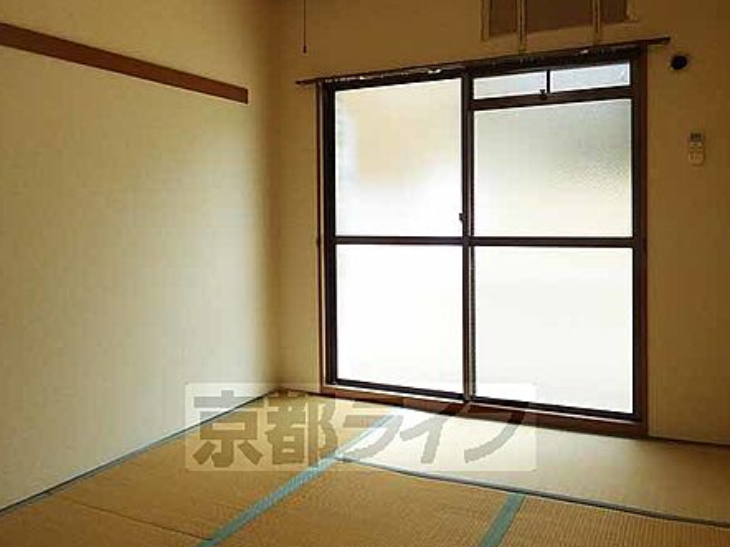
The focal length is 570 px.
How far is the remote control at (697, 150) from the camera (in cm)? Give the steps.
Edge pixels: (696, 132), (696, 165)
True size parallel to the image plane ~ 15.9 cm
Size in pixels = 165 - 132 = 33 px
Distance = focal length * true size / size in pixels = 570 * 15.9 / 33 = 274.6 cm
